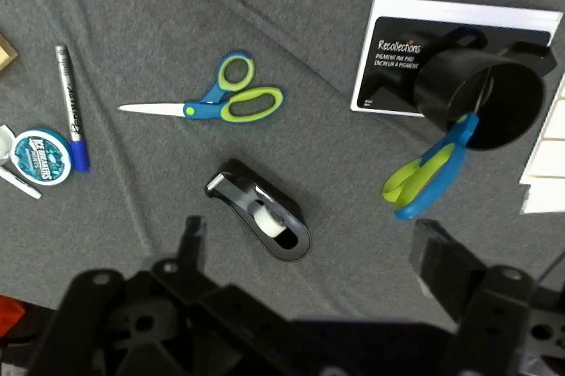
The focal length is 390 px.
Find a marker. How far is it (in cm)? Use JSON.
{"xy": [72, 110], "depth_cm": 48.0}
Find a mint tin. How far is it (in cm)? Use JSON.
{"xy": [41, 157], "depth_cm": 50.7}
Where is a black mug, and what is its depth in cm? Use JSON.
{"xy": [483, 100], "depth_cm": 38.4}
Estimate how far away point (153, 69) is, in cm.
46.1
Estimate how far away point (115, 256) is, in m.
0.599
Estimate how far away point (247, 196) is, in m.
0.474
